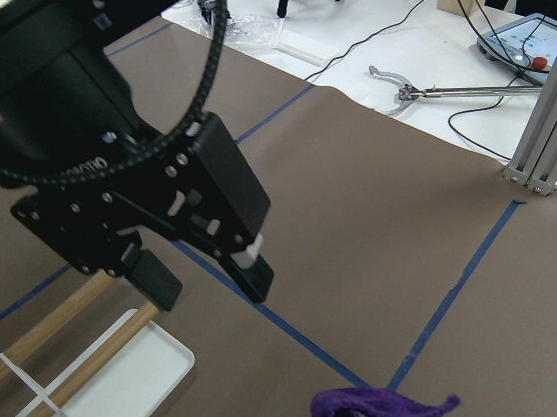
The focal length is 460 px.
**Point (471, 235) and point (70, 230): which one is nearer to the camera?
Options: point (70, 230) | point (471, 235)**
point (70, 230)

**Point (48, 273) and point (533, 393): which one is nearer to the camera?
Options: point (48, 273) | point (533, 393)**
point (533, 393)

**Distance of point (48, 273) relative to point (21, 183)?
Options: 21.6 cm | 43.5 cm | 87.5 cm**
43.5 cm

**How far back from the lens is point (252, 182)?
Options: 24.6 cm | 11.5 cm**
24.6 cm

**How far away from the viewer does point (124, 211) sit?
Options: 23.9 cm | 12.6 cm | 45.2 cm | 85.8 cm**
23.9 cm

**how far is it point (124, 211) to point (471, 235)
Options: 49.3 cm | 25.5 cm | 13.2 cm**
49.3 cm

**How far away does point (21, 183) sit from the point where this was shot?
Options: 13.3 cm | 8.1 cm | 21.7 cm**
21.7 cm

